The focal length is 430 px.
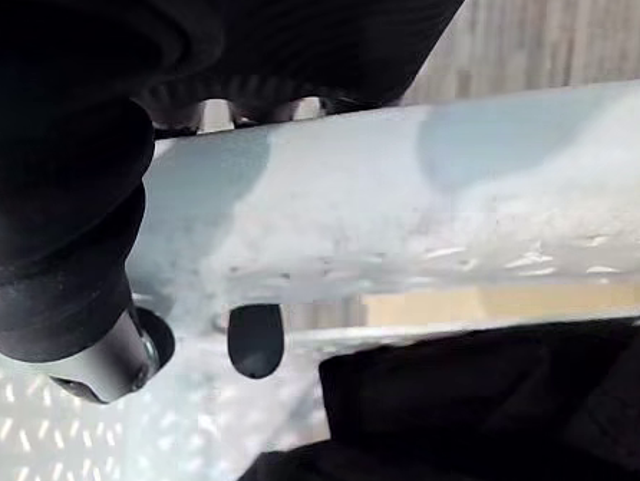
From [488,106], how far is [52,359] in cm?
8.5

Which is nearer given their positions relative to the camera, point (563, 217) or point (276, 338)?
point (563, 217)

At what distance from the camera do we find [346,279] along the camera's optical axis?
0.102 m

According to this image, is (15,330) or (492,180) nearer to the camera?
(15,330)

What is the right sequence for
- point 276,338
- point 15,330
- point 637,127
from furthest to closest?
point 276,338 → point 637,127 → point 15,330

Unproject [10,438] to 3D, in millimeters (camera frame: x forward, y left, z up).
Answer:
(136, 111, -71)

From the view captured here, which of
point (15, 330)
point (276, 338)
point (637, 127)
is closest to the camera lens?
point (15, 330)

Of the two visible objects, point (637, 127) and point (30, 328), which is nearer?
point (30, 328)

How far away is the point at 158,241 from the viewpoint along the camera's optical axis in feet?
0.289

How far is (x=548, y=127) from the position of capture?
80 mm

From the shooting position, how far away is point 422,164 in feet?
0.268

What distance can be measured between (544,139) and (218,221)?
0.058 meters

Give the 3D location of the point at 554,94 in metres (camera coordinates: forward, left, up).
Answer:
(0.082, -0.038, 0.023)

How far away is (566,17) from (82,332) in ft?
2.467

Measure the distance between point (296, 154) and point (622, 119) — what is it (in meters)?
0.052

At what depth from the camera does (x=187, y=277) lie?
0.314ft

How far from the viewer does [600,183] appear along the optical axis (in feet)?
0.278

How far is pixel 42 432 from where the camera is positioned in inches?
5.92

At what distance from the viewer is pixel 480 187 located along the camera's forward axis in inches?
3.28

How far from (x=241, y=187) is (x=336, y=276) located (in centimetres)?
3.1

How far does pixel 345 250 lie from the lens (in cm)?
9.2

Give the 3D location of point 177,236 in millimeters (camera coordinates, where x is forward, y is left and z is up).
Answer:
(88, 30, 1)
